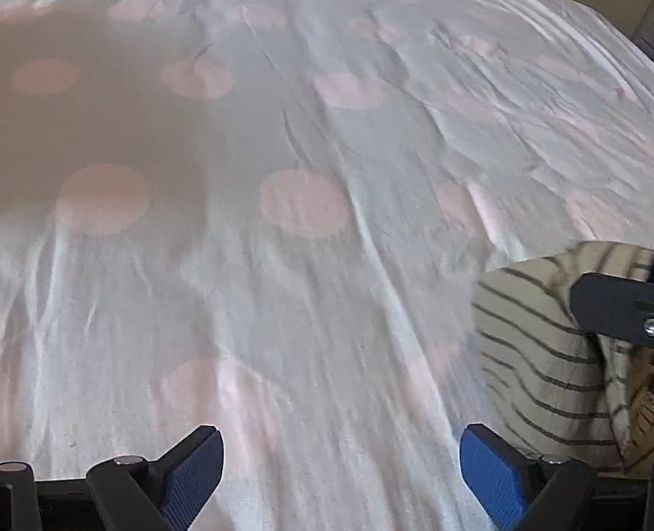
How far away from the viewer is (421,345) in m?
0.34

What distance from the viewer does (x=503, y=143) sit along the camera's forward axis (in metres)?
0.54

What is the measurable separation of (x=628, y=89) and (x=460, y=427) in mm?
779

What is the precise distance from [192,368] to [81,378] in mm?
66

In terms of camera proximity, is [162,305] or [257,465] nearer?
[257,465]

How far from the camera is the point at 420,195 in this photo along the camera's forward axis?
444mm

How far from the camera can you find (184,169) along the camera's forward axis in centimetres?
39.9

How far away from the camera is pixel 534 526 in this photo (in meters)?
0.07

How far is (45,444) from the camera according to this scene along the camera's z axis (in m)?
0.24

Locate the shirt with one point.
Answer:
[541,361]

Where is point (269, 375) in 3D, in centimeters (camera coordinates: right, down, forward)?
(-3.4, 6.4, 30.4)

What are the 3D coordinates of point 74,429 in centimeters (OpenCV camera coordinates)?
(-13.8, 8.6, 25.4)

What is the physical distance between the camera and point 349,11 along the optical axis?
2.237 feet

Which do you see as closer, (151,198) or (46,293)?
(46,293)

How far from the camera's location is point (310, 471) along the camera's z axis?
0.27 metres

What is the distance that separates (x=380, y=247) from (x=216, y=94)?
22.1cm

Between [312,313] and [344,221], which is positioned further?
[344,221]

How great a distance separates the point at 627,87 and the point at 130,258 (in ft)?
2.83
